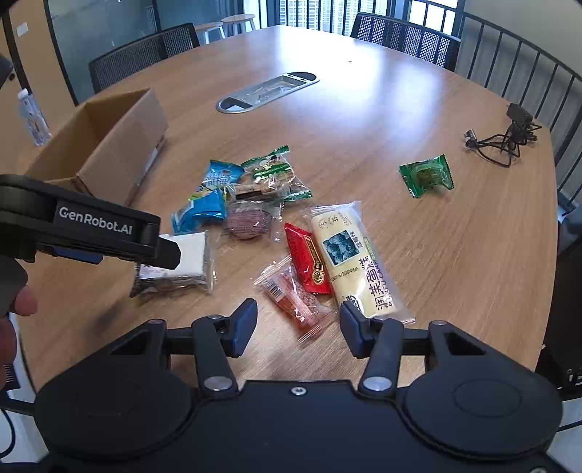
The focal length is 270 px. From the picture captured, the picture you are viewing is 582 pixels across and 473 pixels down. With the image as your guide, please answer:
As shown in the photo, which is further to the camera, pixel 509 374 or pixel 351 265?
pixel 351 265

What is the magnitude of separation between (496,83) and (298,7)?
1.54m

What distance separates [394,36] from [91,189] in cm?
110.1

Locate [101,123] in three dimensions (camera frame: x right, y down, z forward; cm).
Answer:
(-33.0, -19.8, 33.6)

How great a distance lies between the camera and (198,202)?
27.3cm

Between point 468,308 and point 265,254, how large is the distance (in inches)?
8.24

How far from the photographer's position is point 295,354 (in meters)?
0.21

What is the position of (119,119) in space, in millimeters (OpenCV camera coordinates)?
(-289, -196, 336)

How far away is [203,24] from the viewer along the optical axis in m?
1.50

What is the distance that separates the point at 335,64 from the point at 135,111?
51.6 cm

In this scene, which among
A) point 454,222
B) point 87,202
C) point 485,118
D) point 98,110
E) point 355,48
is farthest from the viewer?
point 355,48

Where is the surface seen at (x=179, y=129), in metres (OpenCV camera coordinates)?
(-0.200, -0.189, 0.402)

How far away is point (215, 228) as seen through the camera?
27.8 centimetres

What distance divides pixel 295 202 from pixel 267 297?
0.375 ft

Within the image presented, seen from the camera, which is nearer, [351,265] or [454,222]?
[351,265]

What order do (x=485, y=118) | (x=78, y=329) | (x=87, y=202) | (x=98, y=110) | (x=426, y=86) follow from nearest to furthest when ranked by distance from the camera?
1. (x=87, y=202)
2. (x=78, y=329)
3. (x=98, y=110)
4. (x=485, y=118)
5. (x=426, y=86)

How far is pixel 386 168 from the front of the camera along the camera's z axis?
0.34m

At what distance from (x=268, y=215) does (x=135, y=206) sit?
0.595 ft

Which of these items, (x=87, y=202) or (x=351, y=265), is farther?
(x=351, y=265)

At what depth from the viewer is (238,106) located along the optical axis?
44.1cm

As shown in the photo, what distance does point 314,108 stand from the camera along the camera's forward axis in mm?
431

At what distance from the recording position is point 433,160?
12.05 inches

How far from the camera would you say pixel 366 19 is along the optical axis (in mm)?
796
